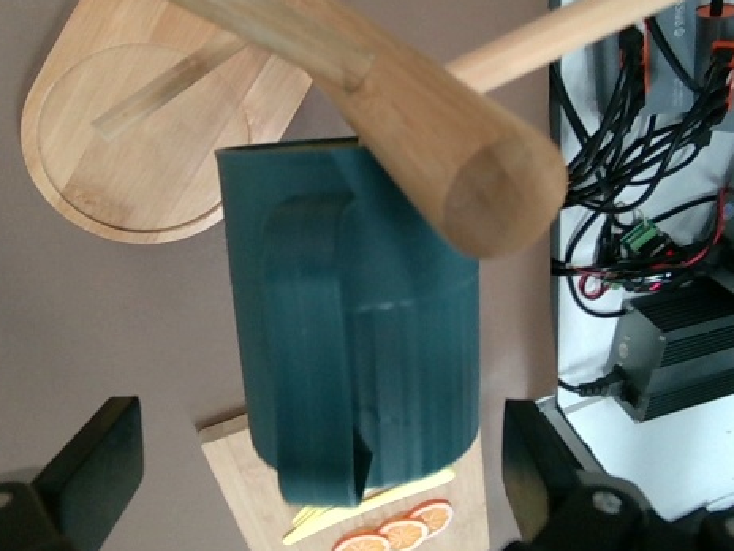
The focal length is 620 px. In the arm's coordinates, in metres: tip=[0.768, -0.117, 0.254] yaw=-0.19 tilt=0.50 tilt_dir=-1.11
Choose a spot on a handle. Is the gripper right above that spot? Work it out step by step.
Handle: at (321, 456)
Where the gripper would land: (322, 433)
Offset right in the picture: about -0.004 m
Offset up in the picture: about 0.008 m (measured parallel to the ground, though from here the point appears below the landing spot)
Picture right, in the arm's axes = (cos(yaw), sin(yaw)) = (cos(-0.19), sin(-0.19)) = (0.982, -0.189)
Picture up, in the arm's axes = (-sin(yaw), cos(yaw)) = (0.189, 0.982)
Move = offset right * picture right + offset up * picture up = -0.004 * (0.982, -0.189) + 0.008 * (0.189, 0.982) = (-0.002, 0.009) m
New position = tip + move = (0.768, -0.117) + (-0.002, 0.009) = (0.766, -0.108) m
Length of the move = sqrt((-0.002)^2 + 0.009^2) = 0.009 m
Lined up (within 0.02 m)? 0.009 < 0.02, so yes
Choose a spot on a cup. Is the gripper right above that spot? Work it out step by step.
Cup: at (353, 298)
Where the gripper would land: (322, 433)
Offset right in the picture: about 0.010 m
Offset up in the picture: about 0.041 m
Picture right, in the arm's axes = (cos(yaw), sin(yaw)) = (cos(-0.19), sin(-0.19)) = (0.982, -0.189)
Picture up, in the arm's axes = (-sin(yaw), cos(yaw)) = (0.189, 0.982)
Move = offset right * picture right + offset up * picture up = 0.010 * (0.982, -0.189) + 0.041 * (0.189, 0.982) = (0.018, 0.038) m
New position = tip + move = (0.768, -0.117) + (0.018, 0.038) = (0.786, -0.079) m
Length of the move = sqrt(0.018^2 + 0.038^2) = 0.042 m
Lined up (within 0.02 m)? 0.042 >= 0.02, so no
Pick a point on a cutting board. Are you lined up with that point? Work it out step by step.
Cutting board: at (249, 483)
Where the gripper would land: (322, 433)
Offset right in the picture: about -0.010 m
Offset up in the picture: about -0.323 m
Picture right, in the arm's axes = (cos(yaw), sin(yaw)) = (cos(-0.19), sin(-0.19)) = (0.982, -0.189)
Picture up, in the arm's axes = (-sin(yaw), cos(yaw)) = (0.189, 0.982)
Move = offset right * picture right + offset up * picture up = -0.010 * (0.982, -0.189) + (-0.323) * (0.189, 0.982) = (-0.071, -0.315) m
New position = tip + move = (0.768, -0.117) + (-0.071, -0.315) = (0.697, -0.432) m
Length of the move = sqrt((-0.071)^2 + (-0.315)^2) = 0.323 m
Lined up (within 0.02 m)? 0.323 >= 0.02, so no
